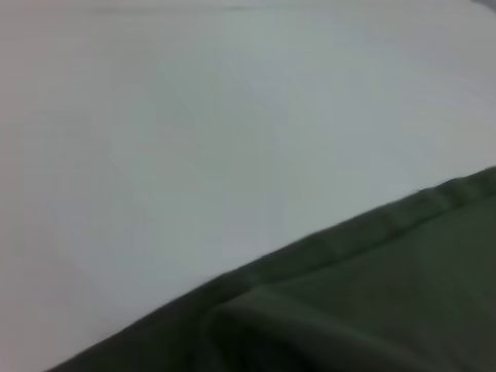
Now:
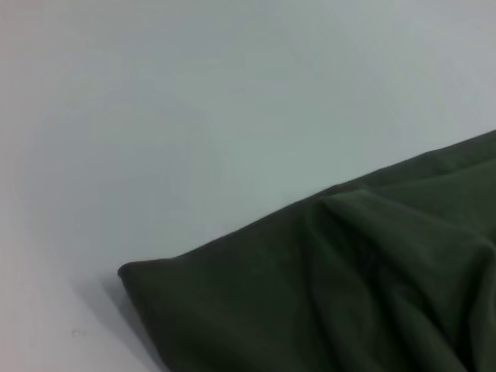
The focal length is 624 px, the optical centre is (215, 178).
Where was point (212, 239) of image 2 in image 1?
[84, 348]
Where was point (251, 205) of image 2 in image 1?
[130, 303]
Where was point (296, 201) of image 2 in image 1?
[179, 296]
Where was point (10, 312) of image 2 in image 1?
out of view
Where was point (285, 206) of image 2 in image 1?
[168, 302]
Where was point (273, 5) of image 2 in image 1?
[171, 68]
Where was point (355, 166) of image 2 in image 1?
[243, 252]
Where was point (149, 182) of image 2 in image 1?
[18, 280]
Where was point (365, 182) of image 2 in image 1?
[251, 271]
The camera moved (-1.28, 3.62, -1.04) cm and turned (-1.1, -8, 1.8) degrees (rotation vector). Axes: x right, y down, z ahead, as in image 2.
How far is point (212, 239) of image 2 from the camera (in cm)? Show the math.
Same point in image 1: (84, 348)
Lens distortion: small
With the camera's turn undone = (84, 348) rotated by (1.1, 8, -1.8) degrees = (178, 335)
Shift in y = 335 - 239 = 96 px
Pixels from centre = 335 - 178 = 157 px
Depth = (focal length · move down - pixels from centre · move ahead) / shift = (624 · 3.62 - 157 · (-1.04)) / 96 = (2258.88 - (-163.28)) / 96 = 2422.16 / 96 = 25.2 cm
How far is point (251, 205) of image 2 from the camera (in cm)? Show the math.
Same point in image 1: (130, 303)
Lens distortion: small
With the camera's turn undone = (130, 303) rotated by (1.1, 8, -1.8) degrees = (222, 291)
Shift in y = 291 - 205 = 86 px
Pixels from centre = 291 - 178 = 113 px
Depth = (focal length · move down - pixels from centre · move ahead) / shift = (624 · 3.62 - 113 · (-1.04)) / 86 = (2258.88 - (-117.52)) / 86 = 2376.4 / 86 = 27.6 cm
